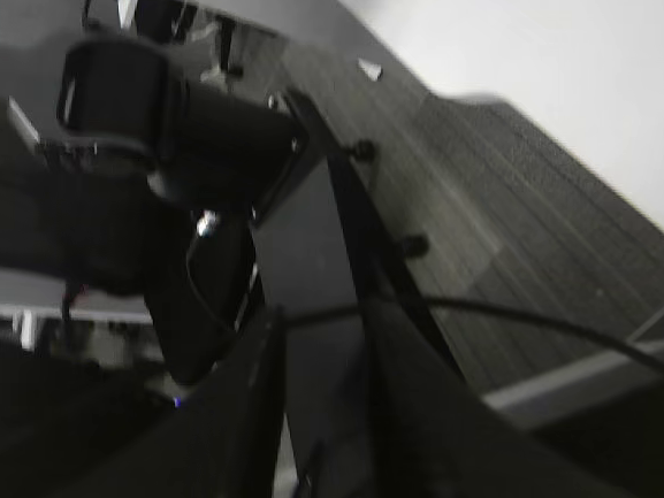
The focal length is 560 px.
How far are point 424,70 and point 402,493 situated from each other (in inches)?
13.83

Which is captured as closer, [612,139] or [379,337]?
[379,337]

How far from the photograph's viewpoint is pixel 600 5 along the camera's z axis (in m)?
0.280

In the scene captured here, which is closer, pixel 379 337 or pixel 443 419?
pixel 443 419

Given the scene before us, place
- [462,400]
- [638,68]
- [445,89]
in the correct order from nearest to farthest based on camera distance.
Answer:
1. [462,400]
2. [638,68]
3. [445,89]

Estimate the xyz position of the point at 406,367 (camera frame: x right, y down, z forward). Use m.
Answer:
(0.012, 0.019, 0.091)

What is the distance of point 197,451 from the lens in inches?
2.73

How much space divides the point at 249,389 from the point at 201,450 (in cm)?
1.6

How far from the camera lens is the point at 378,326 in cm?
10.6

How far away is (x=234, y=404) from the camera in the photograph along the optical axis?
0.081 m

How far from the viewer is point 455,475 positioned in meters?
0.064

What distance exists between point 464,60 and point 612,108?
0.390ft

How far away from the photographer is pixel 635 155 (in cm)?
24.8

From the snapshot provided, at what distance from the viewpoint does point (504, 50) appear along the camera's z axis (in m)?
0.329

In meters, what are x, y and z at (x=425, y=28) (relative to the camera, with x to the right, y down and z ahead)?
(0.067, -0.158, 0.400)

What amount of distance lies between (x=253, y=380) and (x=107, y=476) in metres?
0.027

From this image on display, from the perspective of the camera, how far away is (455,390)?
8.5cm

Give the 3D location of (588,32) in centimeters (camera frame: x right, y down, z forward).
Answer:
(12.9, -10.9, 28.3)

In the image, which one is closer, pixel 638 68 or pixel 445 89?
pixel 638 68

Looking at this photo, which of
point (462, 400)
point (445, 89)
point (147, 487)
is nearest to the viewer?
point (147, 487)

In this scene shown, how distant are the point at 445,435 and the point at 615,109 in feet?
0.780

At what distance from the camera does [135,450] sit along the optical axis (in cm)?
7.1

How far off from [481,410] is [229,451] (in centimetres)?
3.5
